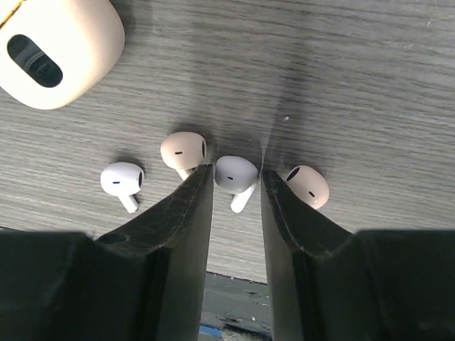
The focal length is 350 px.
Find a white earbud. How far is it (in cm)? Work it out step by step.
Pixel: (121, 178)
Edges: (100, 182), (139, 189)
Span in the image = sqrt((139 - 100)^2 + (189 - 182)^2) = 40 px
True span: about 1.7 cm
Depth = focal length * true span / span in the image = 350 * 1.7 / 40 = 14.9 cm
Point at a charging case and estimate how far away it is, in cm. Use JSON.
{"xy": [39, 28], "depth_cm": 10.4}
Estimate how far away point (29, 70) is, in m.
0.11
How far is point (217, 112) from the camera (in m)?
0.14
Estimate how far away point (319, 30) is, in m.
0.11
